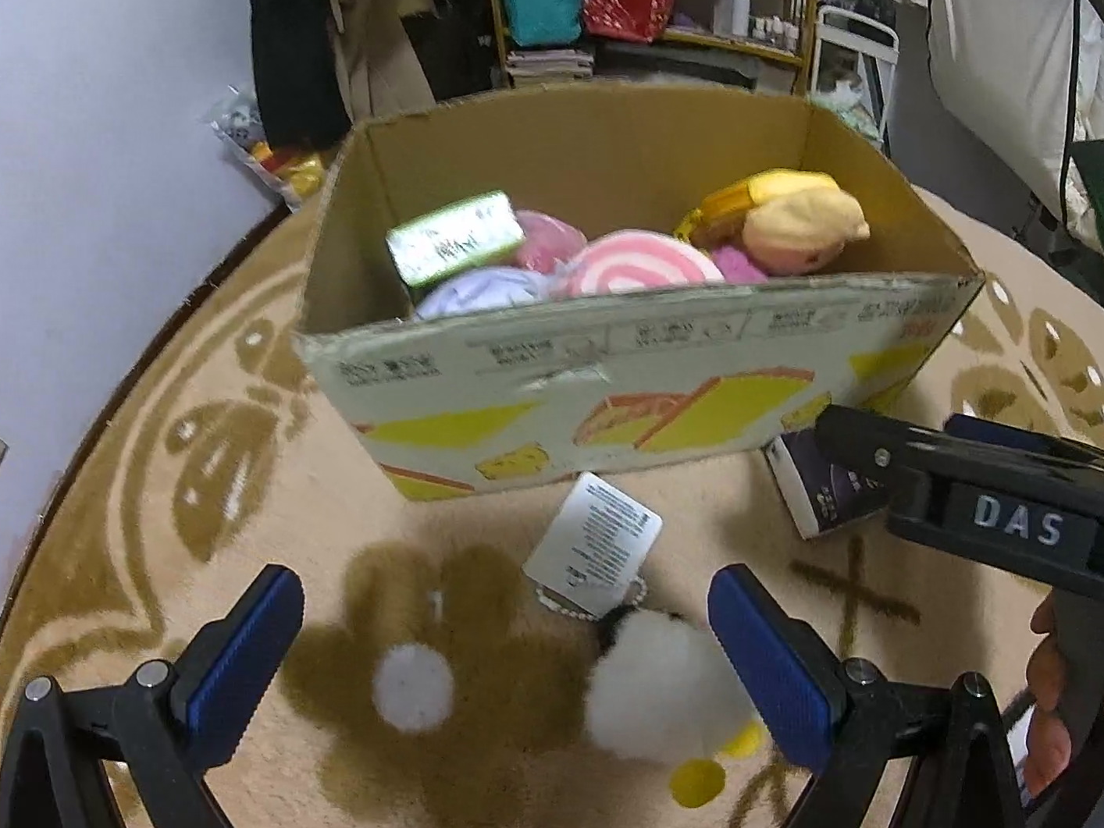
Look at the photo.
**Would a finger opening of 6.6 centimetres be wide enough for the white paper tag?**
Yep

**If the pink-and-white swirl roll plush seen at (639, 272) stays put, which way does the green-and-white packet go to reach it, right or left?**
Right

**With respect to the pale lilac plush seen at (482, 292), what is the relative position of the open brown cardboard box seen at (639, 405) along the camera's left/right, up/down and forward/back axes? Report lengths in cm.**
Right by 5.1 centimetres, down by 3.5 centimetres, forward by 0.8 centimetres

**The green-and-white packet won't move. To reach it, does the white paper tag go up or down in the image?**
Up

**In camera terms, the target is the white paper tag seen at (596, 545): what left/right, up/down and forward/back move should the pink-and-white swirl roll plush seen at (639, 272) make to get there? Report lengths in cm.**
Left by 1.3 centimetres, down by 10.5 centimetres, forward by 1.8 centimetres

